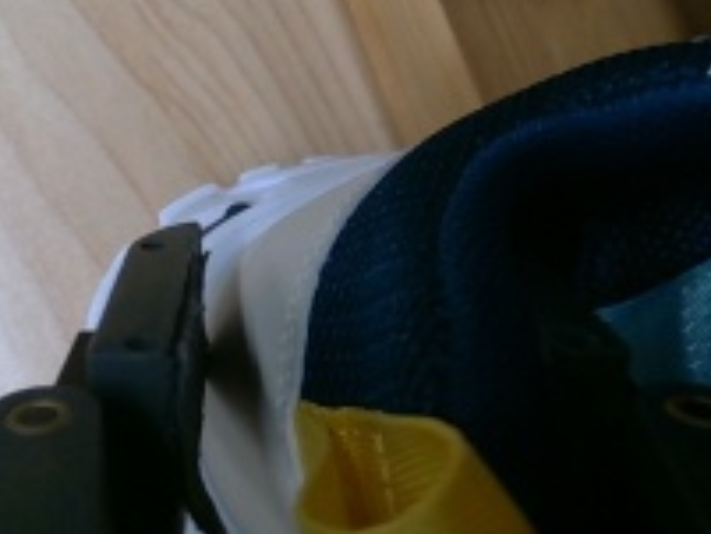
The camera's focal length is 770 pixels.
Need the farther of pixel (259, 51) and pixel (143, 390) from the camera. Pixel (259, 51).
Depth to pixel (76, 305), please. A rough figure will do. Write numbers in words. One hundred sixty-three millimetres.
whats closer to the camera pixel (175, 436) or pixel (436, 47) Pixel (175, 436).
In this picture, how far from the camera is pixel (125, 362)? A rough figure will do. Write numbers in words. Seventy-three millimetres.
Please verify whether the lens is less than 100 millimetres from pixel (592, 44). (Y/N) N.
